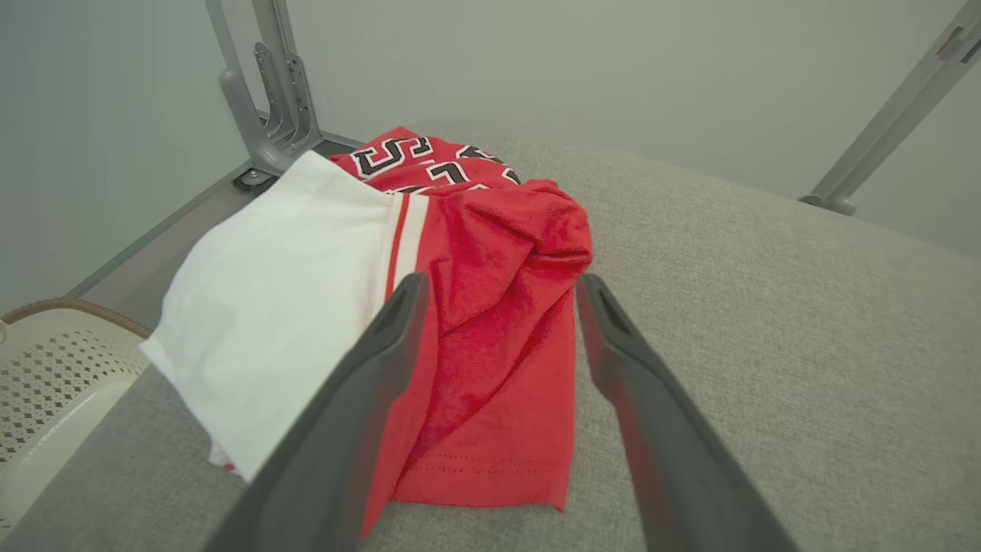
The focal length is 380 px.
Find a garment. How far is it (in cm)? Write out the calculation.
Location: (287, 278)
Opposite edges: (163, 309), (573, 349)
Size in the image = sqrt((573 - 163)^2 + (349 - 309)^2) = 412 px
True size: about 18.9 cm
Distance = focal length * true size / size in the image = 380 * 18.9 / 412 = 17.4 cm
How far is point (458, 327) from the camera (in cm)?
19.1
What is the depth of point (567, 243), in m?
0.215
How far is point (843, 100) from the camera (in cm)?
49.7
